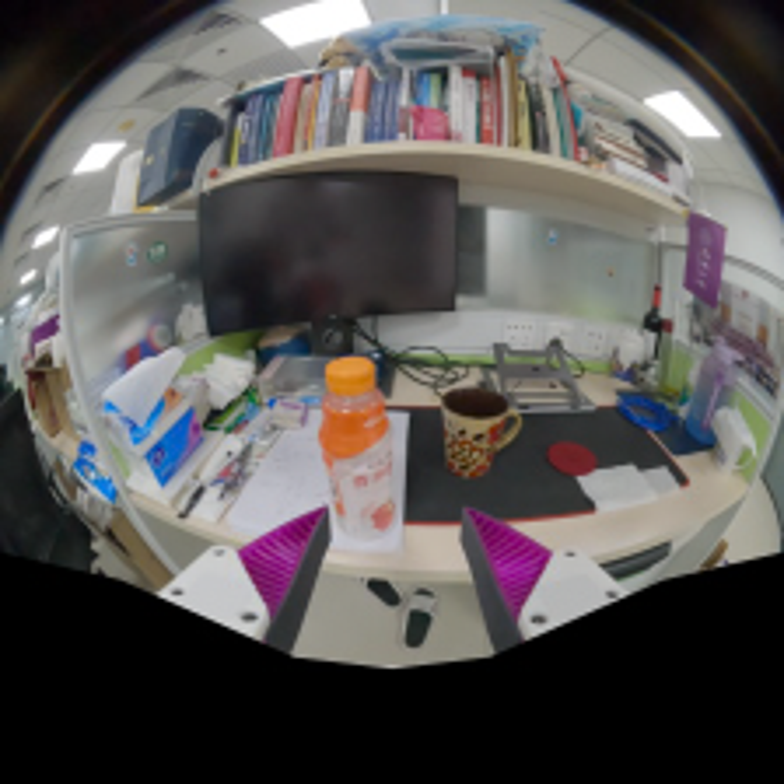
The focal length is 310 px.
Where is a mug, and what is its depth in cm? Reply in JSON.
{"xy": [481, 428], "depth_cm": 35.2}
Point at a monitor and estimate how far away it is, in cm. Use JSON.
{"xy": [330, 253], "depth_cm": 56.8}
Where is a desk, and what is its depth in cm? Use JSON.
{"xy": [596, 526], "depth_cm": 28.7}
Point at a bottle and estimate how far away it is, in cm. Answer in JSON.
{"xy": [358, 456], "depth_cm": 24.4}
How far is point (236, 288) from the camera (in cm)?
54.7
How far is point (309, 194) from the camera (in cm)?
49.8
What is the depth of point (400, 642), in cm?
73.3
